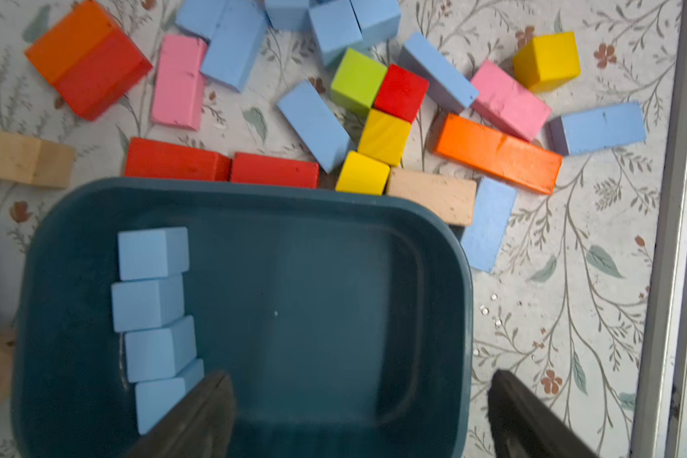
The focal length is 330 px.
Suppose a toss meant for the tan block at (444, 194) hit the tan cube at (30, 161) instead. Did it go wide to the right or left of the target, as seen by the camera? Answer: left
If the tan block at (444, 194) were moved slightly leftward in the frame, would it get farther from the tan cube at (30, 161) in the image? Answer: no
